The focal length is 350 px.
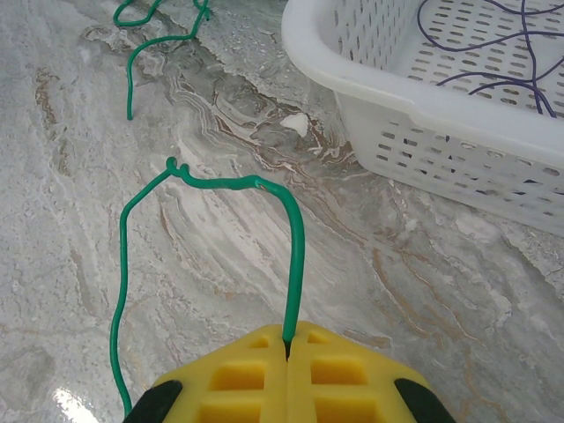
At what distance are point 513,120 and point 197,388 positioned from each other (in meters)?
0.112

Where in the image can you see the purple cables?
[497,42]

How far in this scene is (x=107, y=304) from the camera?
0.634 ft

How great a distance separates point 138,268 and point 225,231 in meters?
0.055

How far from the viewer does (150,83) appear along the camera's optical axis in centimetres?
27.2

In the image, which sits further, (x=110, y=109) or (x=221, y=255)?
(x=110, y=109)

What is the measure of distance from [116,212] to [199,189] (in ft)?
0.180

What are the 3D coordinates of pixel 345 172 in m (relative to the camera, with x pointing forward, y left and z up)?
(0.222, -0.040, 0.026)

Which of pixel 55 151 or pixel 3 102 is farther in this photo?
pixel 3 102

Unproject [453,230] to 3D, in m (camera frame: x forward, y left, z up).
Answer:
(0.199, -0.099, -0.011)

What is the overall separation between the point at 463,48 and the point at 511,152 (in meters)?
0.193

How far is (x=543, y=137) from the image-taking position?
0.329ft

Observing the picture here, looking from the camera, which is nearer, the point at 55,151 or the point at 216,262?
the point at 216,262

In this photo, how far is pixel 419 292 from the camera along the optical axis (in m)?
0.185

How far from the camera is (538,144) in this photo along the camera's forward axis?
0.328ft

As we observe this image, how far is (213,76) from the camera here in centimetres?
27.1

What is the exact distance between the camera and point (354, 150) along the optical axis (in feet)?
0.646

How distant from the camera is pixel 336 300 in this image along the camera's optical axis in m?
0.186
